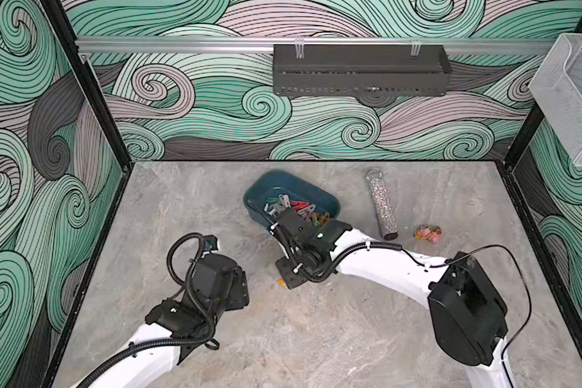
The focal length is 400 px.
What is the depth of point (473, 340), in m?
0.511
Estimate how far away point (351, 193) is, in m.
1.158
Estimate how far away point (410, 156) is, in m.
1.262
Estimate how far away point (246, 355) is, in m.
0.865
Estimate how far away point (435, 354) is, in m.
0.866
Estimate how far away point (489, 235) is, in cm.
106.3
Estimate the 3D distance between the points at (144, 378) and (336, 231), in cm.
34.8
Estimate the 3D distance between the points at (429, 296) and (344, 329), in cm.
43.0
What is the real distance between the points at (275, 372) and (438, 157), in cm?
80.7
